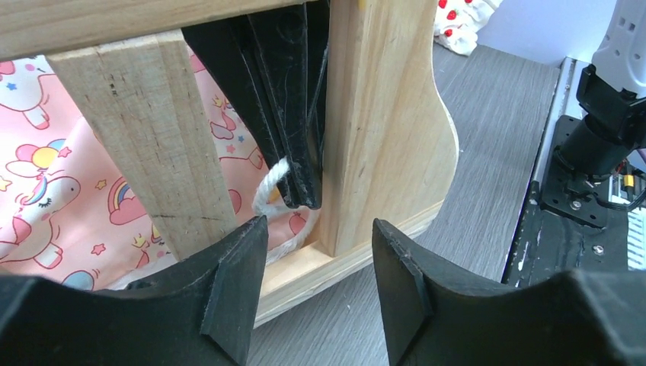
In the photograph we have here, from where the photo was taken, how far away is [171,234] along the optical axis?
0.118m

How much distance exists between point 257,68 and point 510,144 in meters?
0.448

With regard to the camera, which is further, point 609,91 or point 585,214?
point 585,214

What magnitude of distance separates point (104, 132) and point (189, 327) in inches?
2.29

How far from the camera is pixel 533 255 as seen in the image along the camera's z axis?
34.8 centimetres

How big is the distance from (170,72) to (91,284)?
147 millimetres

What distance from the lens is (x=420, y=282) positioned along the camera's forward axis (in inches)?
3.13

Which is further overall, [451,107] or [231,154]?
[451,107]

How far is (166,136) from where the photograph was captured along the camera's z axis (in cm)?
9.8

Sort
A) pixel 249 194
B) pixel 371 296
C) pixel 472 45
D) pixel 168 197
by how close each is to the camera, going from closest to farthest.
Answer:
pixel 168 197 < pixel 249 194 < pixel 371 296 < pixel 472 45

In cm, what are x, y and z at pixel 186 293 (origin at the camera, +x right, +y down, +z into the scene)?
(-2.8, 2.2, 6.7)

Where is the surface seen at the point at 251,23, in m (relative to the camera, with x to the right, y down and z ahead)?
(-0.023, -0.053, 0.107)

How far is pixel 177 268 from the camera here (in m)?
0.089

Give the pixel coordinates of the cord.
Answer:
[268, 191]

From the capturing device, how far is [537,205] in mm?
392

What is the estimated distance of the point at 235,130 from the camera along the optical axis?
223mm

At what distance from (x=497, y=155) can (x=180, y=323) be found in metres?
0.469

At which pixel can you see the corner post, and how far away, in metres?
[381,114], 0.143 metres

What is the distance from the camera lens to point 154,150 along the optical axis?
0.099 m
